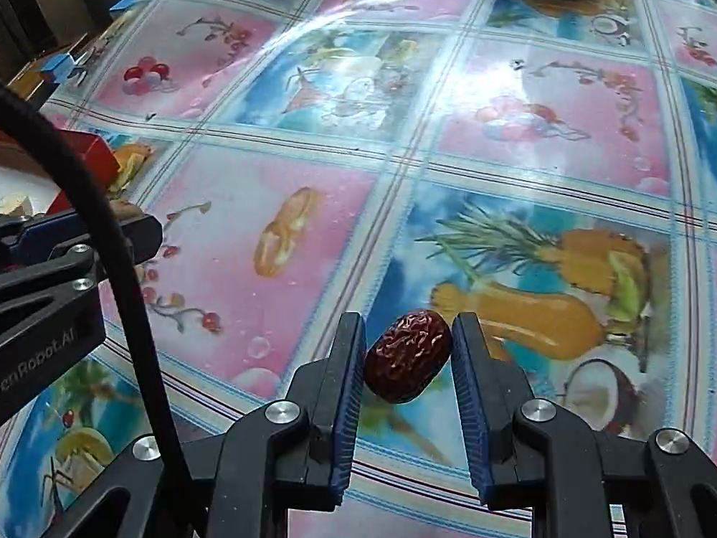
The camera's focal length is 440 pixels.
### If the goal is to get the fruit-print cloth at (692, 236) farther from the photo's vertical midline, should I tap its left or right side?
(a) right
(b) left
(b) left

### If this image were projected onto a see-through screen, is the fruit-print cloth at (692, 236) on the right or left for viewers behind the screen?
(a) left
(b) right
(a) left

